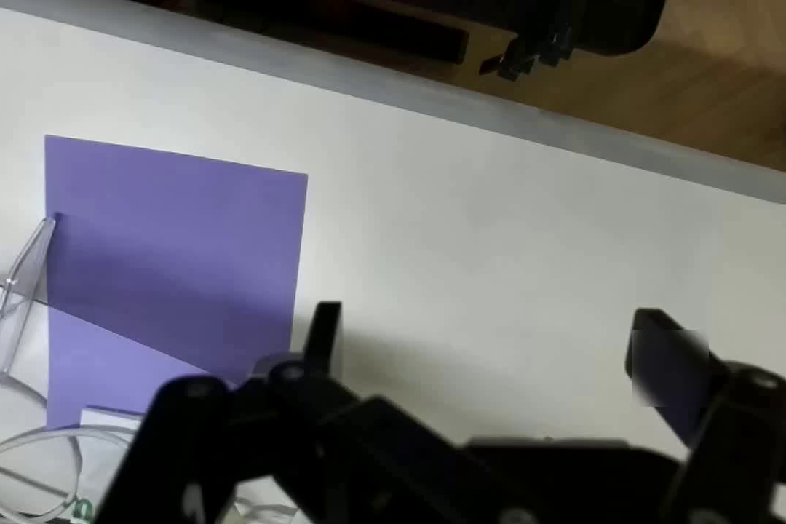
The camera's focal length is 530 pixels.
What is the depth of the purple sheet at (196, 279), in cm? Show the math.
True size: about 25.9 cm
Edge pixels: (47, 281), (296, 279)
Size in pixels = sqrt((296 - 47)^2 + (281 - 279)^2) = 249 px
Distance from the camera = focal length * true size / size in pixels = 530 * 25.9 / 249 = 55.1 cm
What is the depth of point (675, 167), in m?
0.587
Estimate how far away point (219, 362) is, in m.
0.602
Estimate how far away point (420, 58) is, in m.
1.486
